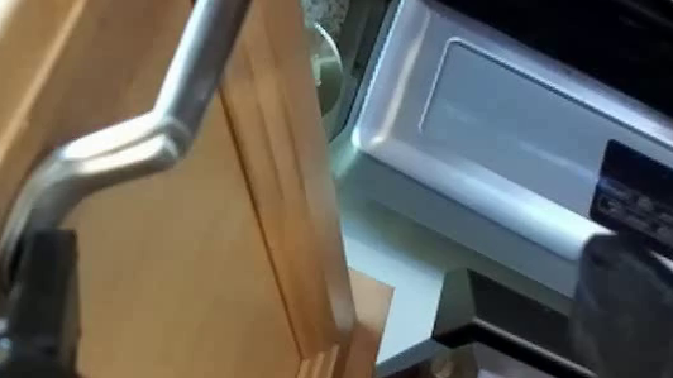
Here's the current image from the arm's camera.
Operator: closest to cam between the surface at (x=23, y=140) and the surface at (x=537, y=144)?
1) the surface at (x=537, y=144)
2) the surface at (x=23, y=140)
Robot: 2
Operator: I'd like the distance from the camera to the surface at (x=506, y=151).
1) 322.3 in
2) 151.0 in
3) 33.1 in
4) 70.7 in
Robot: 3
Operator: Given the surface at (x=444, y=30) and the surface at (x=58, y=283), return the one farther from the camera.
1) the surface at (x=58, y=283)
2) the surface at (x=444, y=30)
Robot: 2
